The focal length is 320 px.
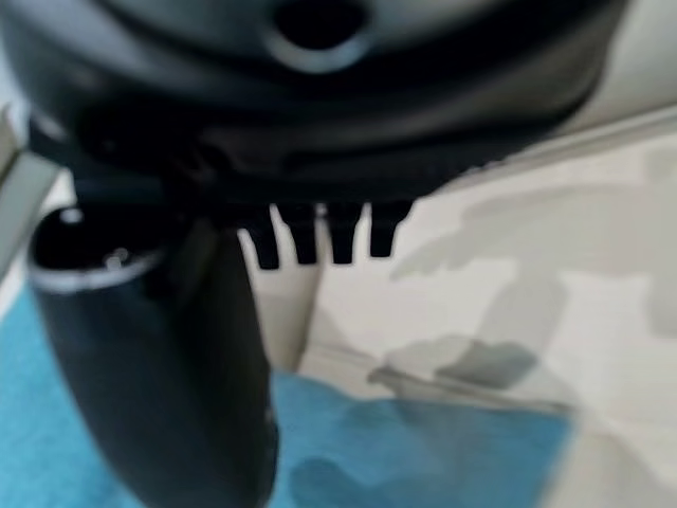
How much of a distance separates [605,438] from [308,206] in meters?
0.20

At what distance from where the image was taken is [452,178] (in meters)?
0.07

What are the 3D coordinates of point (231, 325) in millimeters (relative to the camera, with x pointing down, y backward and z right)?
(16, -87, -29)

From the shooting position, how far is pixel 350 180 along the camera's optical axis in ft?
0.23

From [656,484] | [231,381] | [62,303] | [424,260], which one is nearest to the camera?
[62,303]

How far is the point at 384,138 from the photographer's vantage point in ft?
0.19

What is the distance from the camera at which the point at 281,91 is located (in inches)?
1.92

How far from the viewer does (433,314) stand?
0.924ft

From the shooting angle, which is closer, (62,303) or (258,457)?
(62,303)

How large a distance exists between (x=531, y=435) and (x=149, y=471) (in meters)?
0.20

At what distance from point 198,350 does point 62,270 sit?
0.03 m

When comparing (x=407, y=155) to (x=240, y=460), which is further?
(x=240, y=460)

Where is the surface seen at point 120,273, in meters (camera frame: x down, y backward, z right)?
(0.002, -0.062, -0.042)

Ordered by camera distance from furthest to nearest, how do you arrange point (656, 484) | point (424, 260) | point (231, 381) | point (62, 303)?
1. point (424, 260)
2. point (656, 484)
3. point (231, 381)
4. point (62, 303)

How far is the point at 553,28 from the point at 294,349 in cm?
38.5

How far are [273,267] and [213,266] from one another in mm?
58

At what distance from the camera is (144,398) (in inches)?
2.97

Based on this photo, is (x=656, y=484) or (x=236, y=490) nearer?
(x=236, y=490)

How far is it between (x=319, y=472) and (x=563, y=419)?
0.15 meters

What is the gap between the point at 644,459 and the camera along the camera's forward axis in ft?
0.50

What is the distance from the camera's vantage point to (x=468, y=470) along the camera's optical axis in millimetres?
193

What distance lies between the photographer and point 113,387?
0.239ft

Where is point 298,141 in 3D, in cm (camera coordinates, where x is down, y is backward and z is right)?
(-2.2, -5.6, -0.7)
